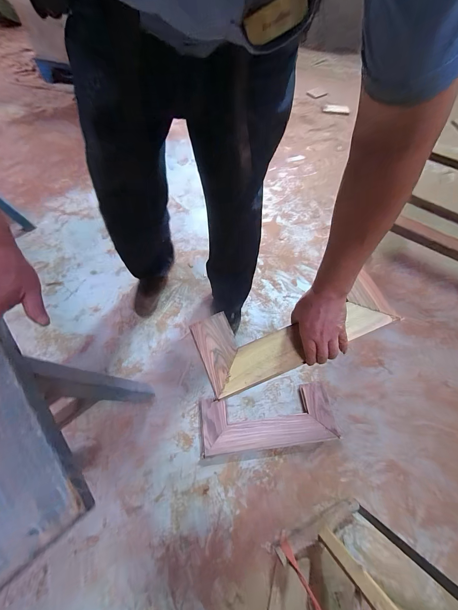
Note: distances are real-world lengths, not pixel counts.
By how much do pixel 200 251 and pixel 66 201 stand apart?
709mm

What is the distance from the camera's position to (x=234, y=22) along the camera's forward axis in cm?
22.2

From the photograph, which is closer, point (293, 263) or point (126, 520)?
point (126, 520)

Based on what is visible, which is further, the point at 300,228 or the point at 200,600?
the point at 300,228

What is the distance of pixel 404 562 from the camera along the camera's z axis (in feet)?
2.06

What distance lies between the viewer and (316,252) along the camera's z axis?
3.640ft

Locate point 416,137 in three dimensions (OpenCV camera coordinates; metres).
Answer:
(0.186, -0.166, 0.249)

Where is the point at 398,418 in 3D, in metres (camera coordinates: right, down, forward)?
(0.544, 0.363, 0.806)

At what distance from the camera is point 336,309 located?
433 millimetres

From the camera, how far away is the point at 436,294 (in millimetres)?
1034

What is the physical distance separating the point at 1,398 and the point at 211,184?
535mm

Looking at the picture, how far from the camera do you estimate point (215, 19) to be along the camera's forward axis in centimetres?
22.0

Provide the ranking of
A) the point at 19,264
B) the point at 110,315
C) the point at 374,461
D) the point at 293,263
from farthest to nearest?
the point at 293,263, the point at 110,315, the point at 374,461, the point at 19,264

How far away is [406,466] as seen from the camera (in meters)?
0.74

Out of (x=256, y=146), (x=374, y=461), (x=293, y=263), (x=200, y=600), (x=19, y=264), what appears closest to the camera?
(x=19, y=264)

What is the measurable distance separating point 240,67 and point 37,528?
612 mm

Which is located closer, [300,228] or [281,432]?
[281,432]

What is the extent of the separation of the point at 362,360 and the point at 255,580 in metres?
0.68

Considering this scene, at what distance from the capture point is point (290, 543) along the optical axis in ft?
2.02

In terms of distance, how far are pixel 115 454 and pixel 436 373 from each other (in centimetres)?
107.2

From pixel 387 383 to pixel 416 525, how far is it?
0.37 m

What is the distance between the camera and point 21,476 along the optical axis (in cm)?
27.3

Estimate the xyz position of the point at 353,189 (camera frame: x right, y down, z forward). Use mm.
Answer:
(154, -142, 310)
